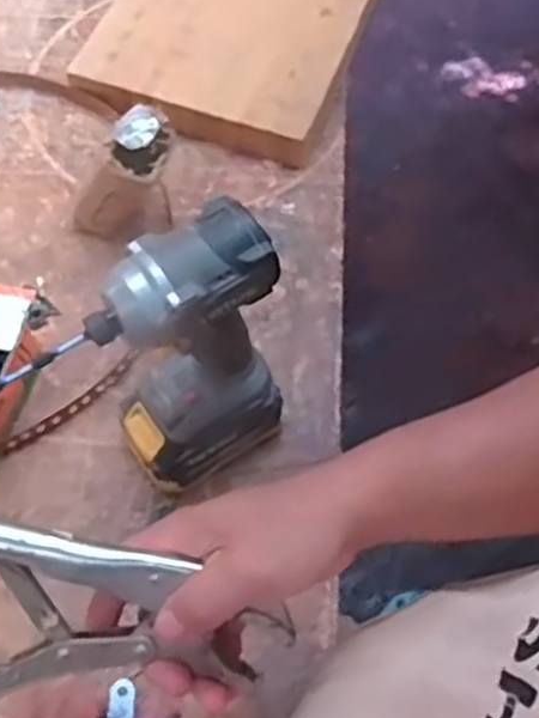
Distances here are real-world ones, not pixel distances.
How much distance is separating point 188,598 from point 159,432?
0.24m

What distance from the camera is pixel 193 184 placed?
0.82m

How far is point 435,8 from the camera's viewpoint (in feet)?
7.45

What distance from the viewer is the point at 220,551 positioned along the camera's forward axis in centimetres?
40.9

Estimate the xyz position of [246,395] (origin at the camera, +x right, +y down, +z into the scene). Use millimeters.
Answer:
(-17, 26, 632)

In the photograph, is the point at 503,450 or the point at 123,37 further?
the point at 123,37

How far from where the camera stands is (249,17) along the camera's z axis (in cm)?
88.1

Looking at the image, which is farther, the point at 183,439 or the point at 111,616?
the point at 183,439

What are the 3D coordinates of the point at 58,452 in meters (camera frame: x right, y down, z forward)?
(-0.171, 0.075, 0.687)

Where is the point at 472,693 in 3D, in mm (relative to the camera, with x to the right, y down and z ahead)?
(69, 113, 296)

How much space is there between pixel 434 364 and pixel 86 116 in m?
1.05

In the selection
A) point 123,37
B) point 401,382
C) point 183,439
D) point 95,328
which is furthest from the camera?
point 401,382

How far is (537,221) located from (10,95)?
4.119ft

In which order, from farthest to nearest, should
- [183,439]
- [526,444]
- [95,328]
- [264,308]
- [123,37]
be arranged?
1. [123,37]
2. [264,308]
3. [183,439]
4. [95,328]
5. [526,444]

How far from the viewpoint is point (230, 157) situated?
2.740 ft

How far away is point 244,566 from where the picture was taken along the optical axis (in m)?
0.40

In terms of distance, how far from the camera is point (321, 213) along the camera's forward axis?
2.655 ft

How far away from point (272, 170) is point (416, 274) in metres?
1.01

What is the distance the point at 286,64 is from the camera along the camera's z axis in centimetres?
84.6

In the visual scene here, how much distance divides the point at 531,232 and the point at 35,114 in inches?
48.47

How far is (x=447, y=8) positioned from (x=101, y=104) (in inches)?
67.38

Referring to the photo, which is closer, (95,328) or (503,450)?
(503,450)

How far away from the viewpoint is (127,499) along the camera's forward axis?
0.68 metres
